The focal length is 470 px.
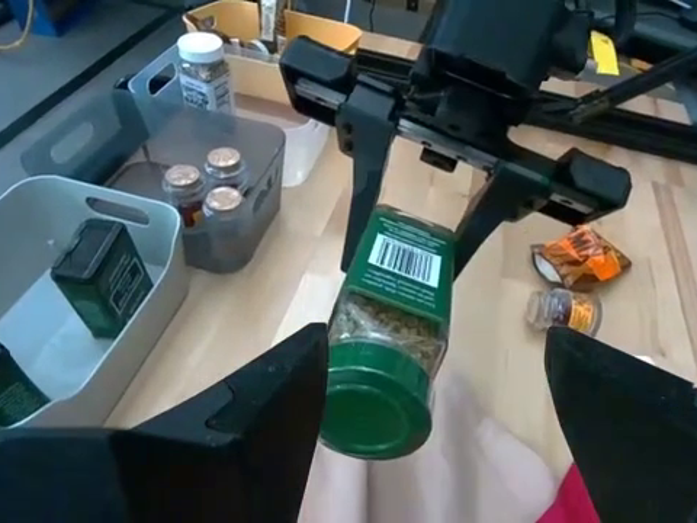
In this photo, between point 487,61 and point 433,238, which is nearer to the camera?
point 487,61

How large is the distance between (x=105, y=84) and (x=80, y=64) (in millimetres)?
219

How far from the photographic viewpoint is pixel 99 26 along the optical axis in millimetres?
2513

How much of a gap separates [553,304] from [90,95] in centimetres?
226.4

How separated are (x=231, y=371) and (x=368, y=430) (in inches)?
10.22

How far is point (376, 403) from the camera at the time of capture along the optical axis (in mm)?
140

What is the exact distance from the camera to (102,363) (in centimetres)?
32.2

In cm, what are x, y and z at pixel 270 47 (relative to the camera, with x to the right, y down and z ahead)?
(-10.5, -29.4, 65.5)

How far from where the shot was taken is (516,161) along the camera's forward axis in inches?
8.89

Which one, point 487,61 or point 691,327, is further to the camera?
point 691,327

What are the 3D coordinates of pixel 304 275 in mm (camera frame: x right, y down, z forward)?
(-41, 13, 452)

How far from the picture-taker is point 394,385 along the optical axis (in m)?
0.138

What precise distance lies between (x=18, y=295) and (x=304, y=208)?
10.43 inches

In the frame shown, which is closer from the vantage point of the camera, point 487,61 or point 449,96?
point 487,61

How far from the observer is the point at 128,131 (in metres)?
0.524

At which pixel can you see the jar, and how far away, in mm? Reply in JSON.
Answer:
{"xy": [391, 327], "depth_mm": 157}

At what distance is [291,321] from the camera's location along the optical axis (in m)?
0.417

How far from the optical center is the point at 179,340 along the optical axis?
0.399 m
